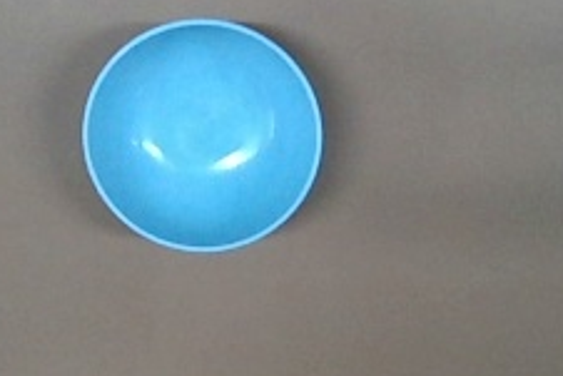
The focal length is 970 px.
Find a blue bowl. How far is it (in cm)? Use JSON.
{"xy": [203, 125], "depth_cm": 59.0}
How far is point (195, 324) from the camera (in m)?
0.630
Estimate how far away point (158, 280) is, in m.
0.625
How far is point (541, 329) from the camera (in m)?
0.623
